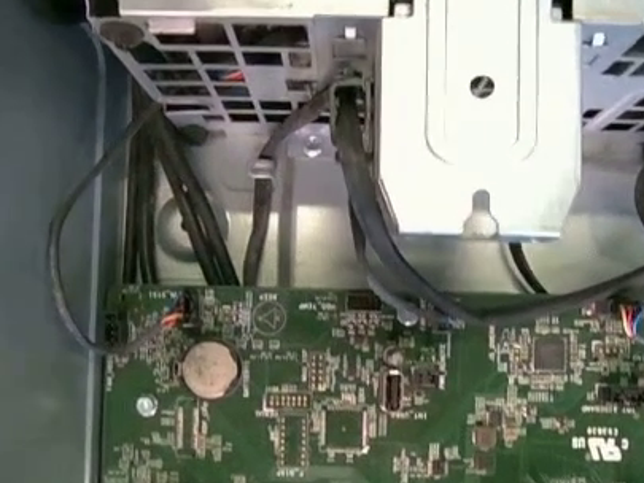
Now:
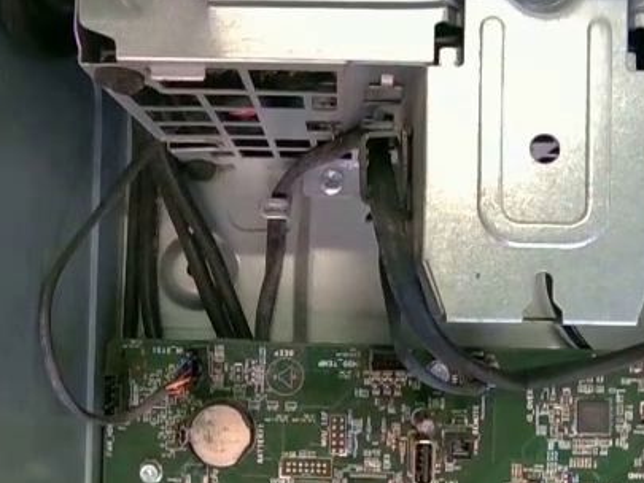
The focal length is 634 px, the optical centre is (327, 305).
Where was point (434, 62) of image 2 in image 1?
[389, 15]
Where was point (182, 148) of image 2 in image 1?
[176, 111]
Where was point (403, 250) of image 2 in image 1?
[364, 178]
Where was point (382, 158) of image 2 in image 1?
[348, 102]
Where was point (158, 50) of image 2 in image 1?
[155, 5]
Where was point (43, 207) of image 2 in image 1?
[53, 154]
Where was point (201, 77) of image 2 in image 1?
[191, 29]
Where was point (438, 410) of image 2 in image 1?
[408, 348]
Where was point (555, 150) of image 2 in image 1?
[491, 86]
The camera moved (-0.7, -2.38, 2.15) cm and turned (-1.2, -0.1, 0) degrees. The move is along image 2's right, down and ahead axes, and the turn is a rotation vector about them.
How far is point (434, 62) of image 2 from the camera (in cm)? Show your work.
In image 1: (389, 15)
Lens distortion: small
Corrected for the turn = (389, 15) rotated by (1.2, 0.1, 0) degrees = (391, -1)
Parallax in y = -1 - 62 = -63 px
Pixels from centre = -1 - 305 = -306 px
Depth = (focal length * move down - pixels from centre * move ahead) / parallax = (634 * (-2.38) - (-306) * 2.15) / (-63) = (-1508.92 - (-657.9)) / (-63) = -851.02 / (-63) = 13.5 cm
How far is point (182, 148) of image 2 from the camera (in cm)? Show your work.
In image 1: (176, 111)
Lens distortion: small
Corrected for the turn = (176, 111) rotated by (1.2, 0.1, 0) degrees = (176, 96)
Parallax in y = 96 - 148 = -52 px
Pixels from centre = 96 - 305 = -209 px
Depth = (focal length * move down - pixels from centre * move ahead) / parallax = (634 * (-2.38) - (-209) * 2.15) / (-52) = (-1508.92 - (-449.35)) / (-52) = -1059.57 / (-52) = 20.4 cm
